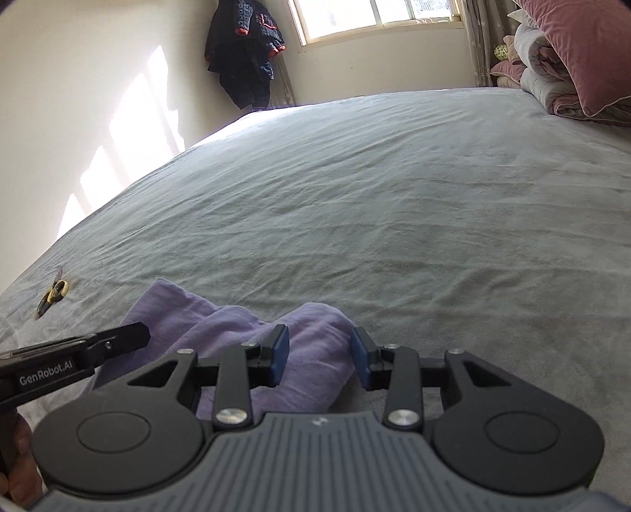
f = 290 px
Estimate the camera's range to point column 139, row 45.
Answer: 1.321 m, roughly.
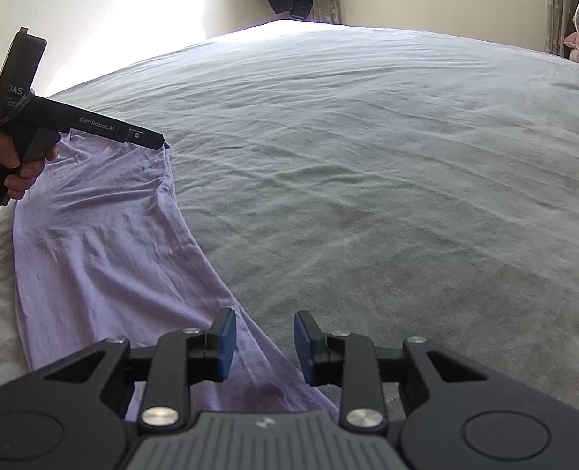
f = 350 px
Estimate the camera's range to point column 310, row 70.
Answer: 0.646 m, roughly.
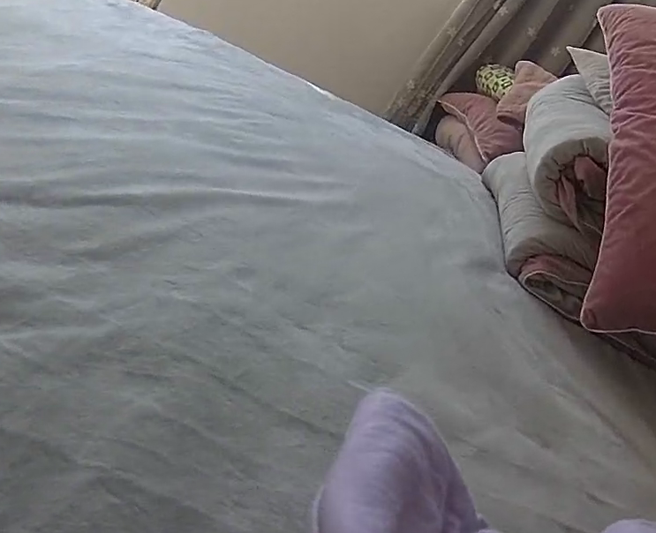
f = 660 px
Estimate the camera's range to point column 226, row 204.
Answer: 0.644 m, roughly.
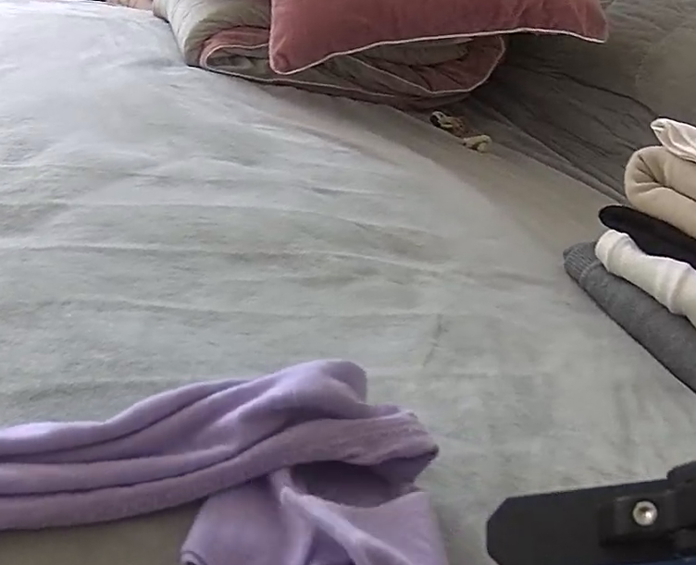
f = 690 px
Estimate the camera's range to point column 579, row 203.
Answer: 0.785 m, roughly.
